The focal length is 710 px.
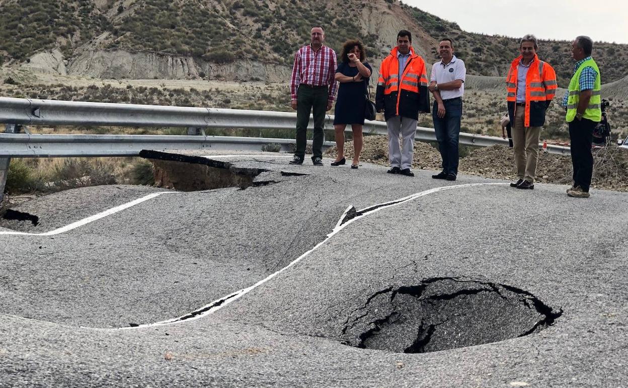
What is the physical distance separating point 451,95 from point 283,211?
11.1 ft

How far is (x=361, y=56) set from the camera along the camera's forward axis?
10.0 metres

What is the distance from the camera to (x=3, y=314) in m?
3.83

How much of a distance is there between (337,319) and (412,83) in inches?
220

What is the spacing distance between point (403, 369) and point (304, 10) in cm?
6961

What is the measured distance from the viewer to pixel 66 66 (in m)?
53.3

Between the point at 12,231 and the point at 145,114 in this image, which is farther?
the point at 145,114

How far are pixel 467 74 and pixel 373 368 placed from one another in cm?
7000

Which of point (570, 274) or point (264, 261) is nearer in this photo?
point (570, 274)

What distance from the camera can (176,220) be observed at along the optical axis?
24.0ft

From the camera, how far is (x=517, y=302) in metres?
4.52

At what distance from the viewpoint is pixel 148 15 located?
60500mm

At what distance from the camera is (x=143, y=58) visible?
5469 centimetres

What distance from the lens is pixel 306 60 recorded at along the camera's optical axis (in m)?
10.0

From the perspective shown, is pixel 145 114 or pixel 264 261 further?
pixel 145 114

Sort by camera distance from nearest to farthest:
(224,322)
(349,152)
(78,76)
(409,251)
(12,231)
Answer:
(224,322) < (409,251) < (12,231) < (349,152) < (78,76)

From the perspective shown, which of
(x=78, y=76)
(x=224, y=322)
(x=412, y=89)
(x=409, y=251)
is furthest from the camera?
(x=78, y=76)

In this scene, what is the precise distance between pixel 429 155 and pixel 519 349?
10407mm

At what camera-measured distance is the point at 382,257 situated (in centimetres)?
548

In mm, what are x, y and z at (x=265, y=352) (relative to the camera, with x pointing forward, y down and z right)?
(3844, 859, -264)

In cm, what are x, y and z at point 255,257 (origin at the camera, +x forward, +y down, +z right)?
(638, 57, -52)

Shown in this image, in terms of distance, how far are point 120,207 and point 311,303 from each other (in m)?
3.80

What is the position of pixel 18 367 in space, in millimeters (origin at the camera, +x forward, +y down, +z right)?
(2949, 722, -1231)
